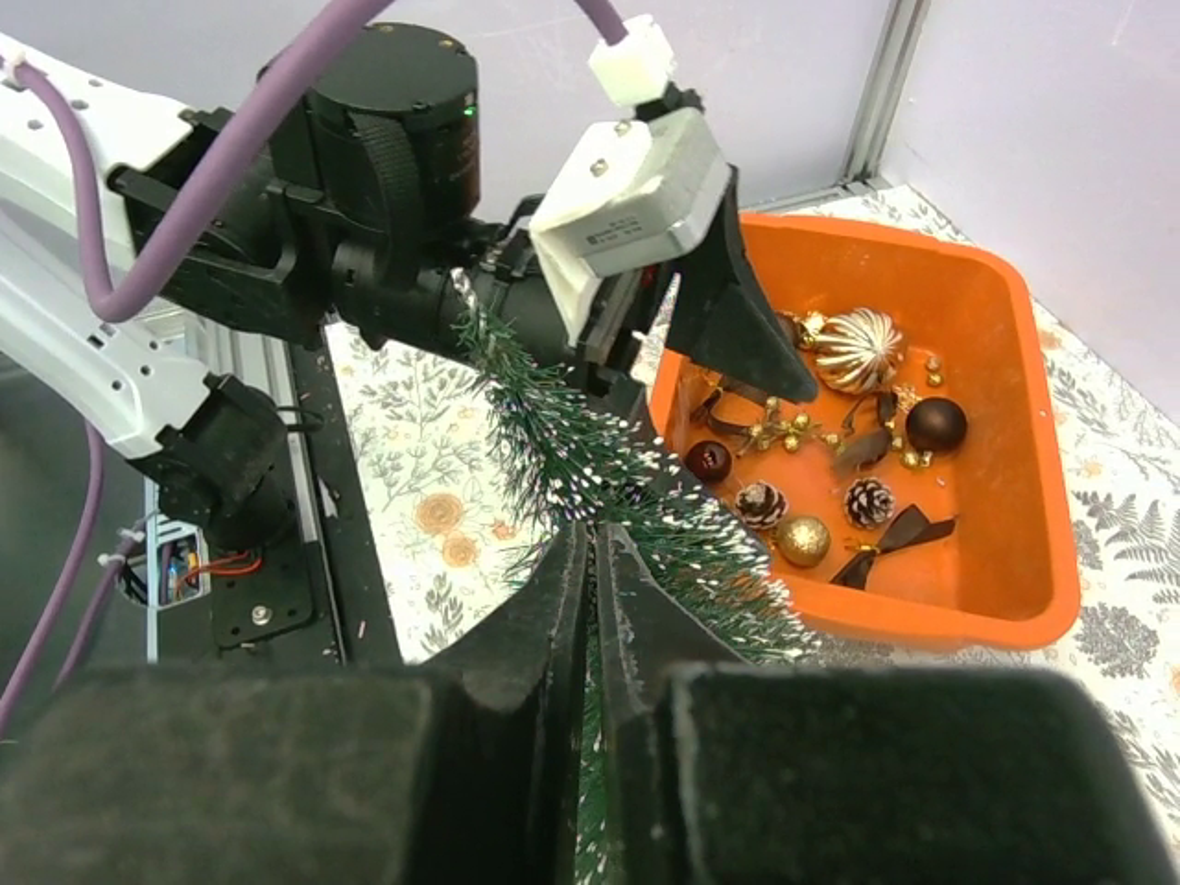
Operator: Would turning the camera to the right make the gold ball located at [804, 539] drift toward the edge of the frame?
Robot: no
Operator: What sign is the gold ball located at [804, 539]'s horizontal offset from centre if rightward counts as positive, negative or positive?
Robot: positive
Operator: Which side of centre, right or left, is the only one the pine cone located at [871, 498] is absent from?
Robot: left
